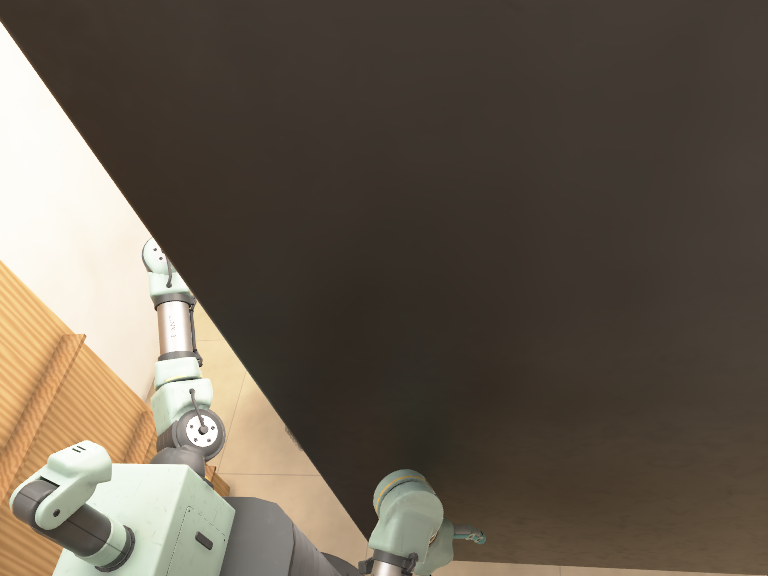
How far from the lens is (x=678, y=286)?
0.550 metres

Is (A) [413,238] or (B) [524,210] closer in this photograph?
(B) [524,210]

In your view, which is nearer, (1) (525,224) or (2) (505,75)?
(2) (505,75)

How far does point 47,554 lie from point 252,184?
1305 mm

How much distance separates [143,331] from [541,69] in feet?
8.160

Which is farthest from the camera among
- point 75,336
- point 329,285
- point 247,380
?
point 247,380

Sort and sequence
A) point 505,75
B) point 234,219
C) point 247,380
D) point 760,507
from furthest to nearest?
1. point 247,380
2. point 760,507
3. point 234,219
4. point 505,75

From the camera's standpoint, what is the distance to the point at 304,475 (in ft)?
7.315

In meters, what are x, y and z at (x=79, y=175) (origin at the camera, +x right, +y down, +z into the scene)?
(-1.110, -0.410, 2.283)

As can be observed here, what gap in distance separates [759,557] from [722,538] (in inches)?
4.52

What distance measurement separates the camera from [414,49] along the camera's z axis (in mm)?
401

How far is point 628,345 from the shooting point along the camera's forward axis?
626 millimetres

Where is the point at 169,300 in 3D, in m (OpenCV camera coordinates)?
(-0.412, 0.024, 1.202)

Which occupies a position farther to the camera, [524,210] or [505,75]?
[524,210]

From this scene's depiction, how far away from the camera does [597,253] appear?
52.8cm

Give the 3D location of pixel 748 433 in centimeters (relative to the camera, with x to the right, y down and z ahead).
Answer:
(42.9, 17.1, 73.7)

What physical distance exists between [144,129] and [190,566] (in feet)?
2.580

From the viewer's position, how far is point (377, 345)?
2.210 ft

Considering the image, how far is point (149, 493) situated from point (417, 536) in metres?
0.466

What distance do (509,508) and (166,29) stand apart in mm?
861

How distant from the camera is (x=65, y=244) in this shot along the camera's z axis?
7.204ft

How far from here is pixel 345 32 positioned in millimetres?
397

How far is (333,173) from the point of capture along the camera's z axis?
490 millimetres
